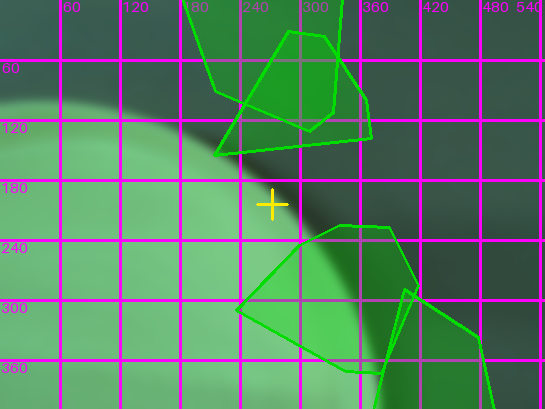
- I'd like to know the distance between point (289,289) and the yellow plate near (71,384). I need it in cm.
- 7.7 cm
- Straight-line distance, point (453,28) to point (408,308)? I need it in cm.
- 8.2 cm
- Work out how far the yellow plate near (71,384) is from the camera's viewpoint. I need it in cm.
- 21.0 cm
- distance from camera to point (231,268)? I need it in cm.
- 19.8 cm
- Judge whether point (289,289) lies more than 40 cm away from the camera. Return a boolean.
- false
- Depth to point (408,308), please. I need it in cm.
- 19.6 cm
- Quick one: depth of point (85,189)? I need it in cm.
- 20.2 cm
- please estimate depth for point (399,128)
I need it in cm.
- 19.2 cm
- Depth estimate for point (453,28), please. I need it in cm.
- 18.8 cm
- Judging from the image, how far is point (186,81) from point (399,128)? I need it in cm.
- 6.3 cm
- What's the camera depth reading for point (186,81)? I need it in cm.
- 20.0 cm
